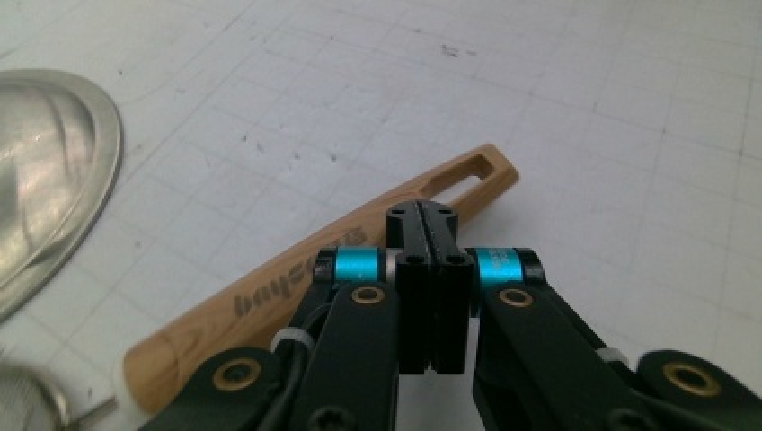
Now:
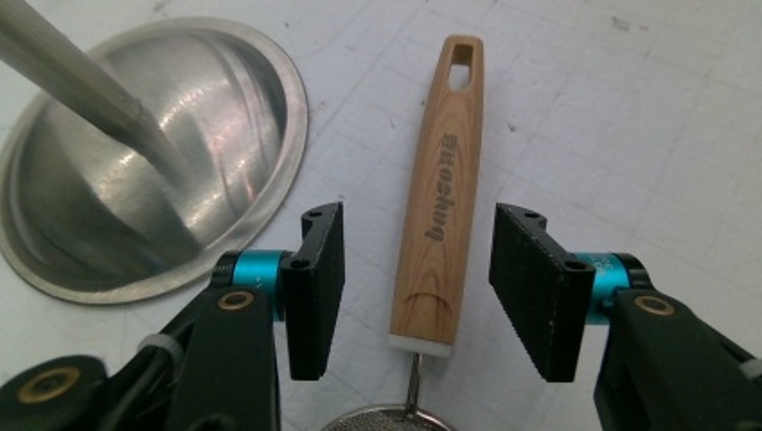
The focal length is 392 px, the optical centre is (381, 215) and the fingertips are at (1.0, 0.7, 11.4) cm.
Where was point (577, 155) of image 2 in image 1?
[398, 179]
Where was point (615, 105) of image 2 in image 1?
[440, 126]
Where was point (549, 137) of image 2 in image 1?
[370, 163]
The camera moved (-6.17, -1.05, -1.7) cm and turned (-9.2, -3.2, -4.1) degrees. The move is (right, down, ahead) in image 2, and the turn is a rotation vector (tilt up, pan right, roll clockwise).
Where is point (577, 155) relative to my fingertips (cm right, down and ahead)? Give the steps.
In image 1: (398, 179)
Lens distortion: small
With the camera's turn undone = (398, 179) rotated by (9.2, 3.2, 4.1) degrees = (426, 116)
Shift in x = 426 - 577 = -151 px
Pixels from centre = 426 - 381 = 45 px
Depth = (focal length * move right - pixels from centre * move ahead) / shift = (392 * (-6.17) - 45 * (-1.7)) / (-151) = (-2418.64 - (-76.5)) / (-151) = -2342.14 / (-151) = 15.5 cm
Right of the camera = (x - centre x) * depth / focal length = (577 - 381) * 15.5 / 392 = 7.8 cm
Down from the camera = (y - centre y) * depth / focal length = (155 - 215) * 15.5 / 392 = -2.4 cm
Offset = (right, down, depth) - fingertips = (7.8, -2.4, 15.5) - (1.0, 0.7, 11.4) = (6.8, -3.1, 4.1) cm
Between the fingers? no
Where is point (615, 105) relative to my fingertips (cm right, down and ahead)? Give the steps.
In image 1: (440, 126)
Lens distortion: small
With the camera's turn undone = (440, 126) rotated by (9.2, 3.2, 4.1) degrees = (475, 61)
Shift in x = 475 - 615 = -140 px
Pixels from centre = 475 - 381 = 94 px
Depth = (focal length * move right - pixels from centre * move ahead) / shift = (392 * (-6.17) - 94 * (-1.7)) / (-140) = (-2418.64 - (-159.8)) / (-140) = -2258.84 / (-140) = 16.1 cm
Right of the camera = (x - centre x) * depth / focal length = (615 - 381) * 16.1 / 392 = 9.6 cm
Down from the camera = (y - centre y) * depth / focal length = (105 - 215) * 16.1 / 392 = -4.5 cm
Offset = (right, down, depth) - fingertips = (9.6, -4.5, 16.1) - (1.0, 0.7, 11.4) = (8.6, -5.2, 4.7) cm
Between the fingers? no
